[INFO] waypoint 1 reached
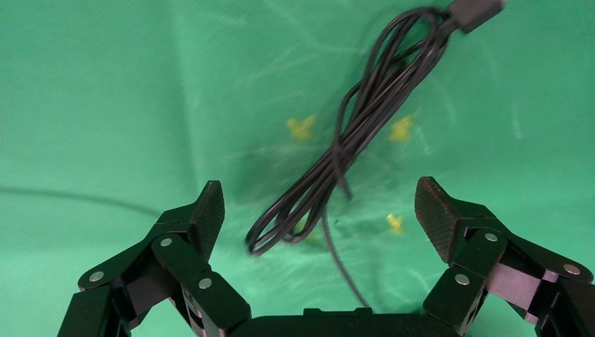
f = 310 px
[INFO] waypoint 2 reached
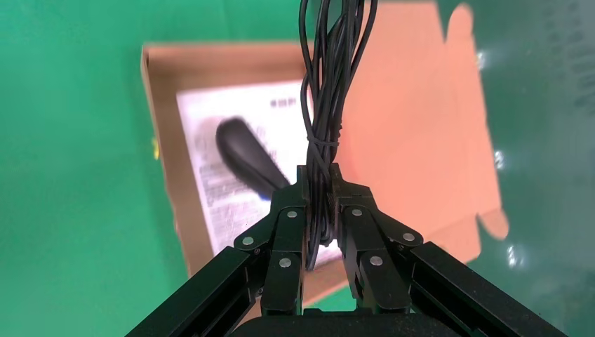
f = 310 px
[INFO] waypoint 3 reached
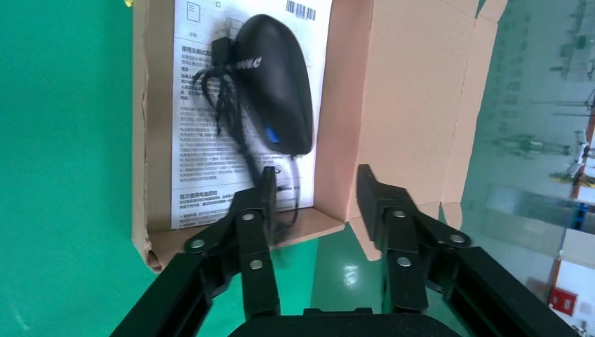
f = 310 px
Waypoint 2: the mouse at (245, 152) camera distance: 306 millimeters
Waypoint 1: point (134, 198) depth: 163 millimeters
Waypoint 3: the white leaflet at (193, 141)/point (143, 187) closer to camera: Point (143, 187)
